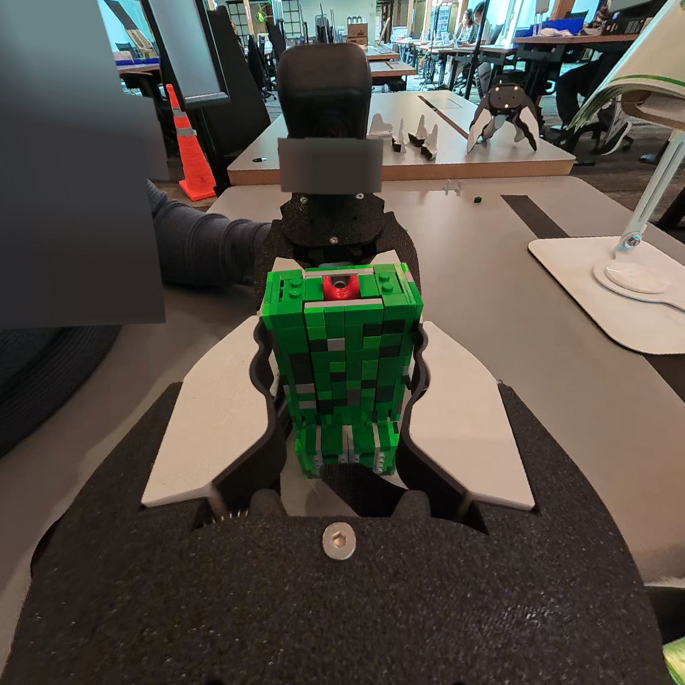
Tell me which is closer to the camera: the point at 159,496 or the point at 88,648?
the point at 88,648

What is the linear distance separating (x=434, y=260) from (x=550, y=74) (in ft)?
13.165

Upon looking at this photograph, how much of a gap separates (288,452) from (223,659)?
0.193 m

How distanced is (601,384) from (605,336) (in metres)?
0.070

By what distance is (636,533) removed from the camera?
0.179m

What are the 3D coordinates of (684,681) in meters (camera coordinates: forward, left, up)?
(0.110, -0.131, -0.129)

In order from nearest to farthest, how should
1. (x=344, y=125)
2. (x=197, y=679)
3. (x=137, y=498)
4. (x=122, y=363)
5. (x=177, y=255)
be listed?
1. (x=197, y=679)
2. (x=137, y=498)
3. (x=344, y=125)
4. (x=122, y=363)
5. (x=177, y=255)

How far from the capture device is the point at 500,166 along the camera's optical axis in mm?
610

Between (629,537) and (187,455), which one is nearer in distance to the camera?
(187,455)

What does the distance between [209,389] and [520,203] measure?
63.4 cm

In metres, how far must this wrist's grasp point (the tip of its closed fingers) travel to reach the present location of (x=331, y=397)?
0.041

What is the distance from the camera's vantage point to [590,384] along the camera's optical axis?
256mm

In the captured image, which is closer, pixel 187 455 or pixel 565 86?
pixel 187 455

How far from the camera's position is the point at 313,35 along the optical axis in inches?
190.59

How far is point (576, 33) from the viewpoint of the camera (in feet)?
8.134

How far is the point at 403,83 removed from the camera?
93.50 inches

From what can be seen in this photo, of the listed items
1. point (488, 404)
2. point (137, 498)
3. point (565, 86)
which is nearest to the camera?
point (137, 498)

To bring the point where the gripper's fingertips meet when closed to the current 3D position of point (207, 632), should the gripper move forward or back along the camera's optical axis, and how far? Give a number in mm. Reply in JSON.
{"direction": "back", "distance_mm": 103}

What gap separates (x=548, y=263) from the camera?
38.3 cm

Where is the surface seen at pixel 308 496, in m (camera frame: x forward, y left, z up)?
(0.201, 0.024, -0.107)

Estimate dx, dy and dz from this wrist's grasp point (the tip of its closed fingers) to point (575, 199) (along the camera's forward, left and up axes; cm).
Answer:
(38.7, -43.0, 25.4)

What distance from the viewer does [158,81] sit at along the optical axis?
108.65 inches

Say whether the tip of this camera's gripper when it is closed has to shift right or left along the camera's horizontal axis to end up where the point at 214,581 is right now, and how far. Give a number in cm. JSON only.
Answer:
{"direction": "left", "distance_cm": 2.0}

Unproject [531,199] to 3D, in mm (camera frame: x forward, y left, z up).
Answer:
(541, -355, 270)

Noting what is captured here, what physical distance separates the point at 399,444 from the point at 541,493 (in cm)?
3.1

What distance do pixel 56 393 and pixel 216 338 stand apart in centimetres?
13.7

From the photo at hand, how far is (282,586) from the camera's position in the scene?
0.044 meters
